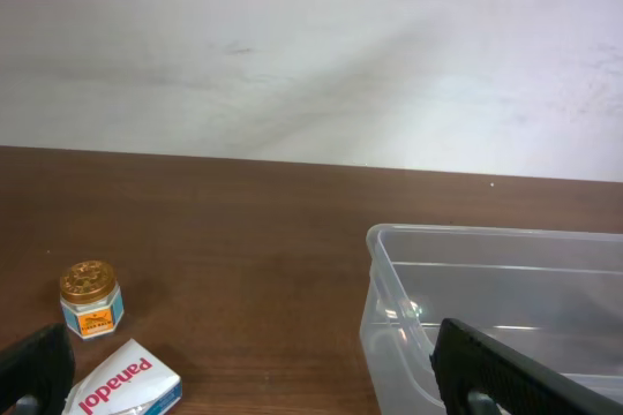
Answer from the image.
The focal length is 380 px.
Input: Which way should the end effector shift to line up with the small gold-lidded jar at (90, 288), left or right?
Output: left
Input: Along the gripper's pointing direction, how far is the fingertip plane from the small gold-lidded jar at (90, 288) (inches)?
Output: 5.8
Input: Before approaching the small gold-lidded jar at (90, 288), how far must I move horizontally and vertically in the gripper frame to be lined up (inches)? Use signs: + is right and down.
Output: (-4.8, 4.0)
